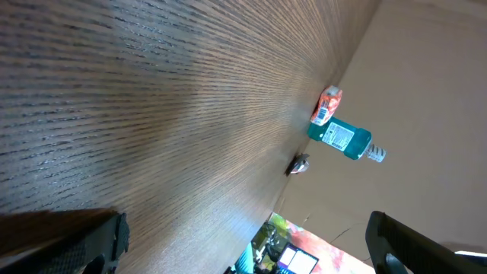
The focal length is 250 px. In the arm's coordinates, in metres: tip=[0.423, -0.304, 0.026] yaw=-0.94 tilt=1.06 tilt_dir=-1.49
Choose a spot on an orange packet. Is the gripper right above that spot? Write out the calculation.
Orange packet: at (328, 103)
Spot straight below the gripper: (160, 169)
Error right in the image ≈ 0.335 m
Error up in the image ≈ -0.235 m, after correcting for the viewing angle (in raw pixels, the point is above the landing spot)
Image right, in the arm's axes = (cos(yaw), sin(yaw)) = (cos(-0.94), sin(-0.94)) = (0.590, -0.808)
Image up, in the arm's axes = (-sin(yaw), cos(yaw)) = (0.808, 0.590)
Move = error right · image right + error up · image up = 0.335 · (0.590, -0.808) + (-0.235) · (0.808, 0.590) = (0.008, -0.409) m
Goal = tip + move = (0.423, -0.304) + (0.008, -0.409) = (0.431, -0.713) m
Length of the move = √(0.008² + (-0.409)²) = 0.409 m
Lined up (within 0.02 m)? 0.409 ≥ 0.02, so no
